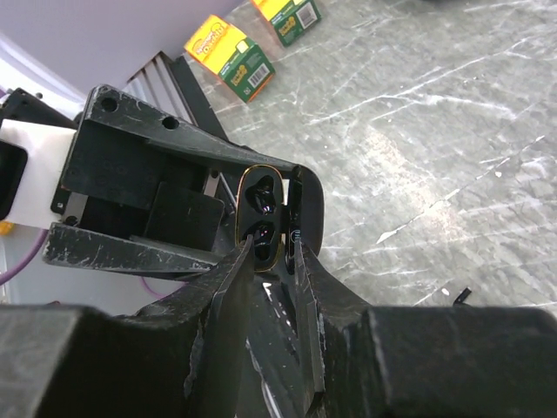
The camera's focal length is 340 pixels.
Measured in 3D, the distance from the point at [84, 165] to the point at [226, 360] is 15.1 cm.
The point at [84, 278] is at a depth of 59.0 cm.
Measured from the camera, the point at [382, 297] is 39.0 cm away.
